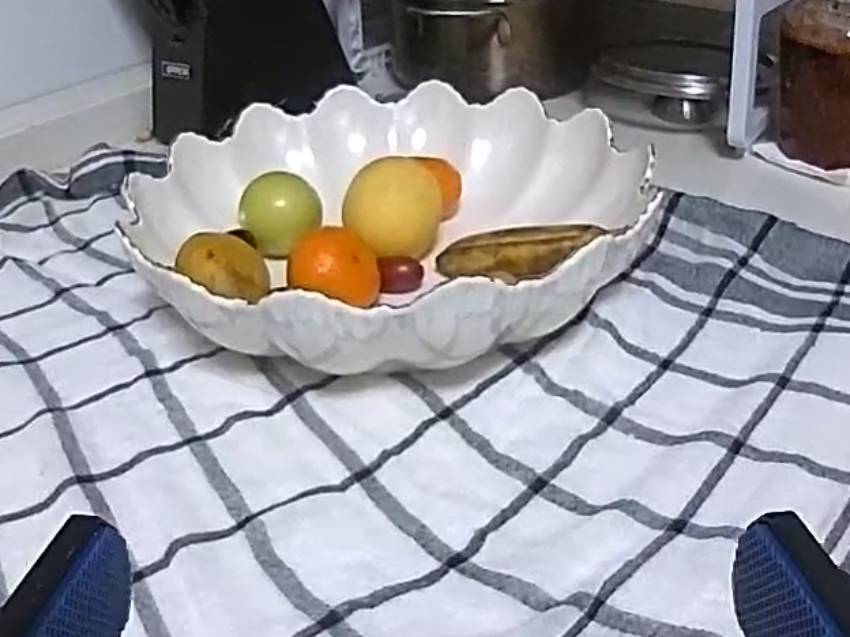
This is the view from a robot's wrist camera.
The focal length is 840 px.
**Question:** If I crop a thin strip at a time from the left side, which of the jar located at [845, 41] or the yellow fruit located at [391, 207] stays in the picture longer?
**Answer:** The jar.

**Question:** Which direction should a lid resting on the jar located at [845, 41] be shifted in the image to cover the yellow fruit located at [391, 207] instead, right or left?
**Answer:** Left.

